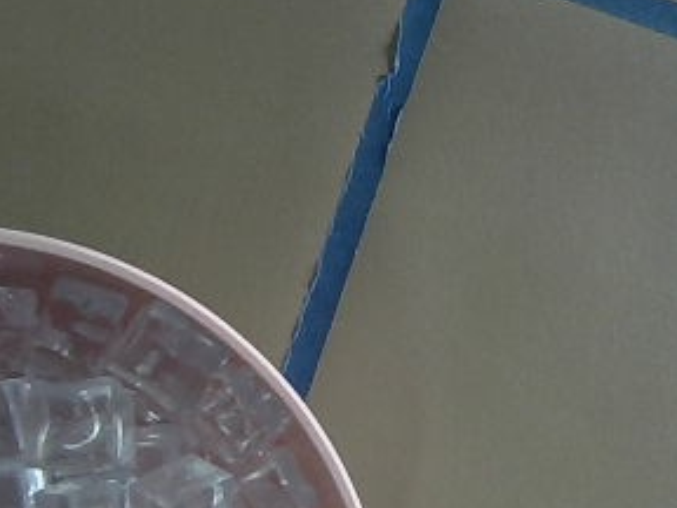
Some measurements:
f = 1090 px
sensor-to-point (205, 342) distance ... 274 millimeters
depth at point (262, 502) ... 292 millimeters
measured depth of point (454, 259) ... 344 millimeters
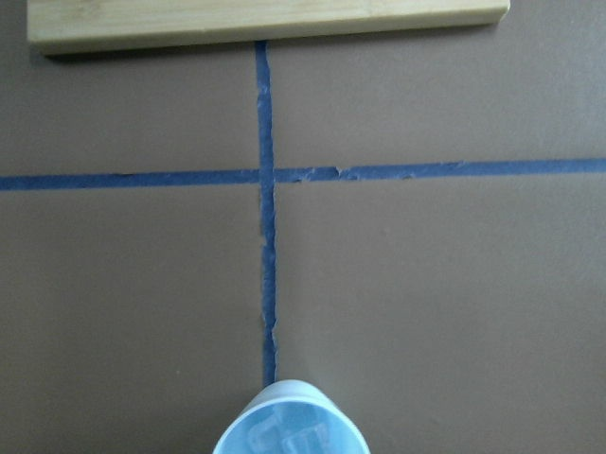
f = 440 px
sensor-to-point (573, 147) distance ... 309 millimeters
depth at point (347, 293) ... 294 millimeters
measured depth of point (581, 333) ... 295 millimeters
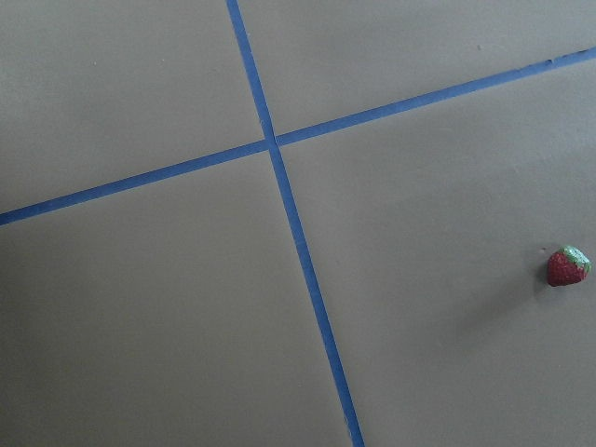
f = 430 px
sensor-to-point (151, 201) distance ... 385 millimeters
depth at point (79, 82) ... 390 millimeters
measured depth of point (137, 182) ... 385 millimeters
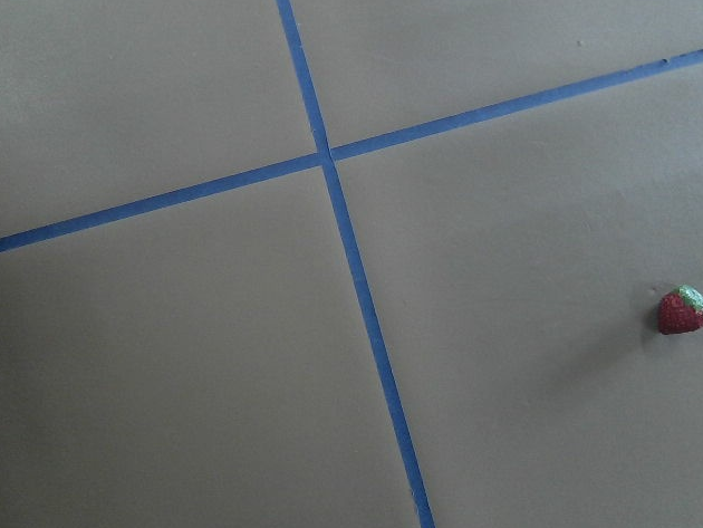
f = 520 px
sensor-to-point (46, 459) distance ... 368 millimeters
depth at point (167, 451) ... 370 millimeters
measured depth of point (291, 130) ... 384 millimeters
